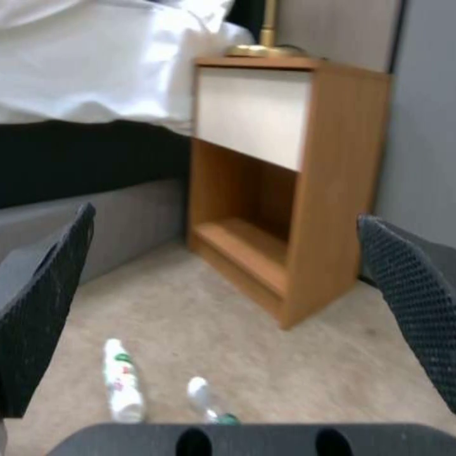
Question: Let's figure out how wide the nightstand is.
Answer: around 49.9cm

